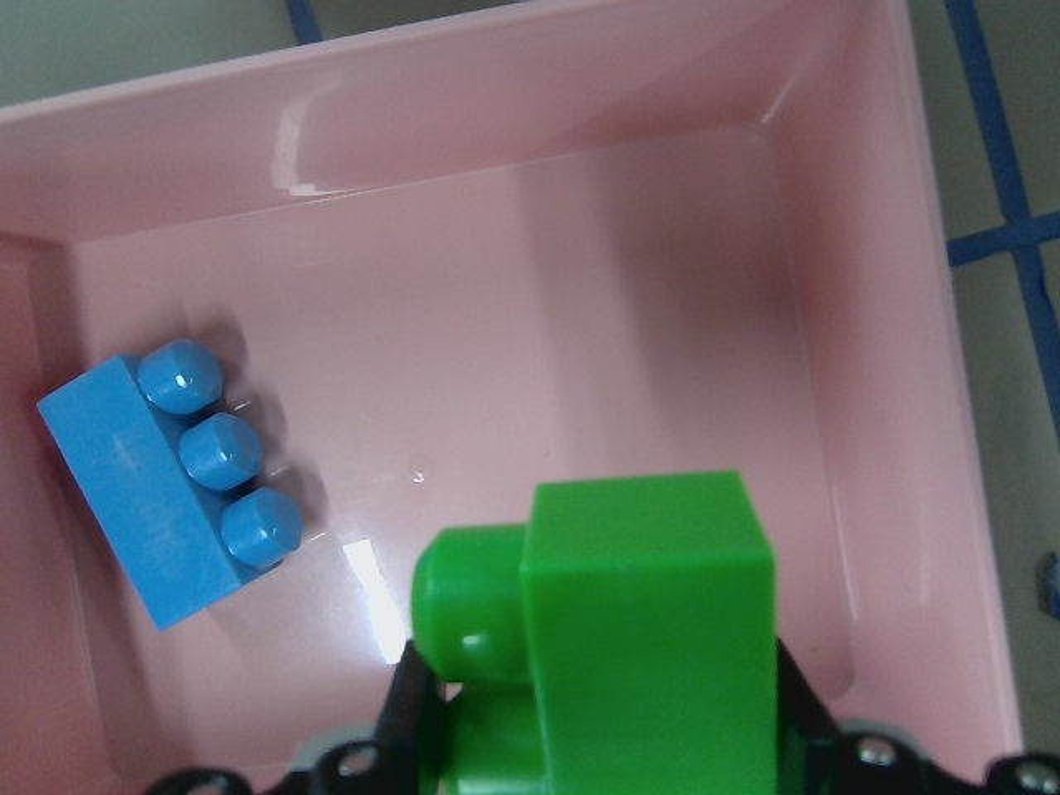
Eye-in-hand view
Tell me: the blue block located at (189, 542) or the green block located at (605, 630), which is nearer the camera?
The green block.
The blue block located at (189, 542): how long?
8.9 cm.
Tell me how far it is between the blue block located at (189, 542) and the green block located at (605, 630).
19.4 cm.
